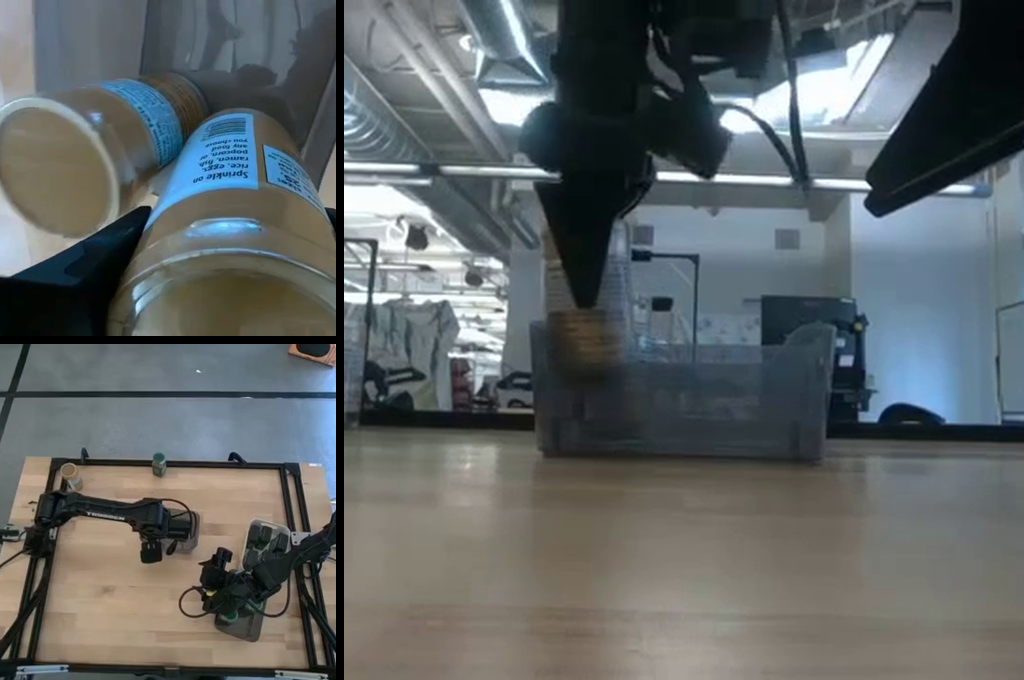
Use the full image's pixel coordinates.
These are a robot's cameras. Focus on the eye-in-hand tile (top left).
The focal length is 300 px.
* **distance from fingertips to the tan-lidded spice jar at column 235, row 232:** 0.049 meters
